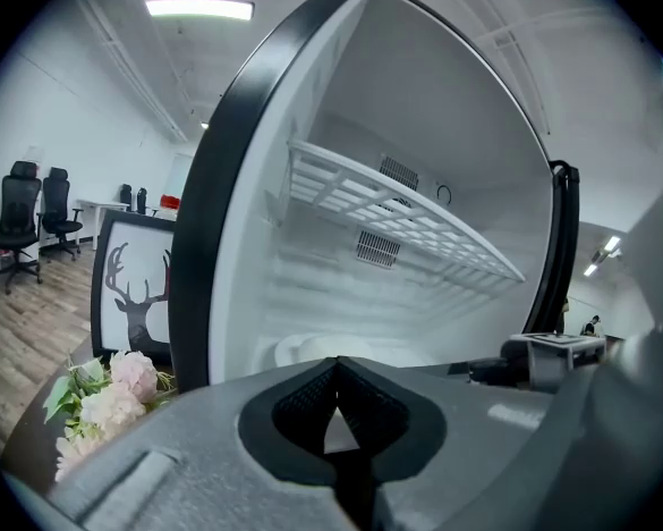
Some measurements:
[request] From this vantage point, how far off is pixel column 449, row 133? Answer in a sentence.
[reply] The photo places pixel column 449, row 133 at a depth of 19.6 centimetres.
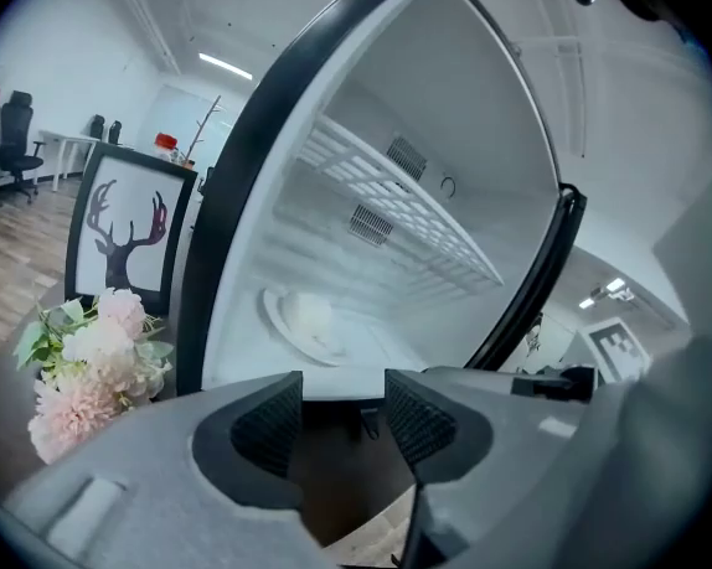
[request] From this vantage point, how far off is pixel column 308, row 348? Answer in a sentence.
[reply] The photo places pixel column 308, row 348 at a depth of 21.7 centimetres.
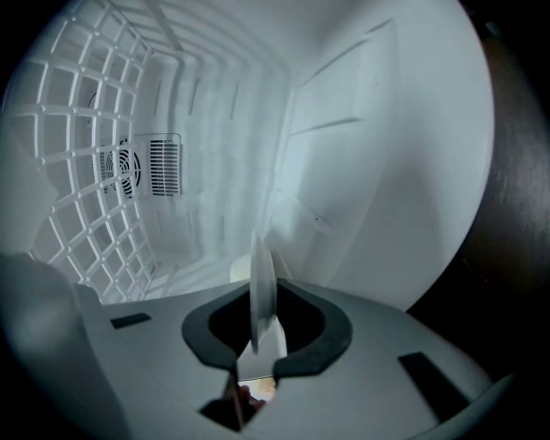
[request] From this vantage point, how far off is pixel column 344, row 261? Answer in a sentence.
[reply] The photo places pixel column 344, row 261 at a depth of 7.0 centimetres.
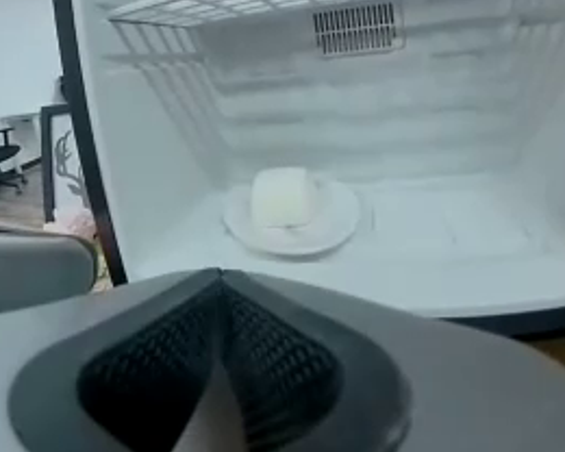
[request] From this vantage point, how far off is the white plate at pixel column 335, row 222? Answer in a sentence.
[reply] The photo places the white plate at pixel column 335, row 222 at a depth of 30.6 centimetres.
